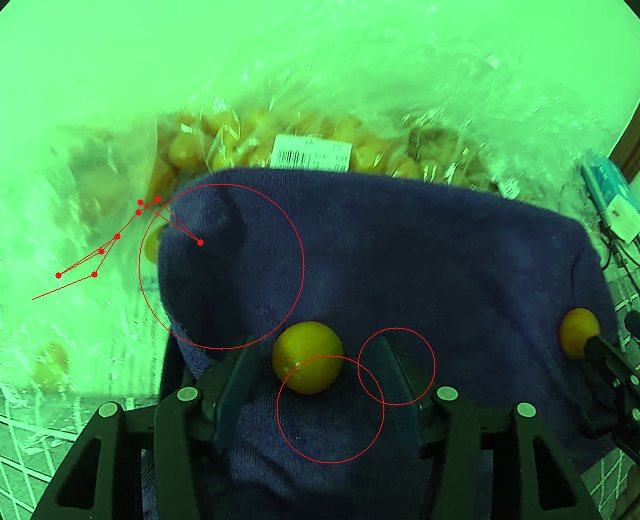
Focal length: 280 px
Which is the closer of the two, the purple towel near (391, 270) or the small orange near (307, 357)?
small orange

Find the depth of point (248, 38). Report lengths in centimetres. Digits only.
15.3

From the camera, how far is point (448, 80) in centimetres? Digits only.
20.4

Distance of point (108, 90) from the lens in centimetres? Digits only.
19.3

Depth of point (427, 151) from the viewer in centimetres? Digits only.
21.6

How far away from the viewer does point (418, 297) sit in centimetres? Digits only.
16.8

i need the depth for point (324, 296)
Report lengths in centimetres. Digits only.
16.3

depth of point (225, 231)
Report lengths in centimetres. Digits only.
15.8

